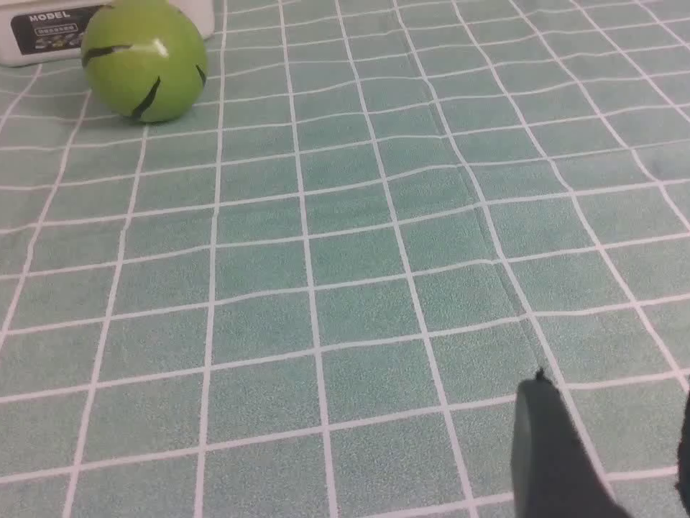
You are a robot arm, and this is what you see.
From where the camera stands, is point (75, 393) or point (55, 98) closer? Return JSON. Answer: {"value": "point (75, 393)"}
Could you tell me how far apart point (55, 98) and point (57, 211) really are in cm? Return JSON. Answer: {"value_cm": 12.0}
I'd like the distance from the camera to point (57, 211). I need it in cm. Return JSON. Answer: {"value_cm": 33.5}
Distance from camera: which is greater, point (22, 189) or point (379, 311)? Return JSON. Answer: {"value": "point (22, 189)"}
is the camera less than 50 cm away from point (15, 204)
Return JSON. Answer: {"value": true}
